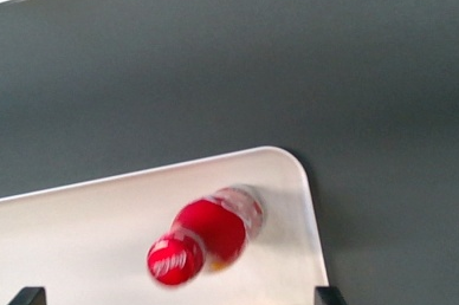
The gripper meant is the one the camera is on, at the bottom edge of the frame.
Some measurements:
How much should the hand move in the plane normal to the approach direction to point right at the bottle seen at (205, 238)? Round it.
1 cm to the right / 3 cm down
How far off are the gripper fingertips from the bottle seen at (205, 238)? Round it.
15 cm
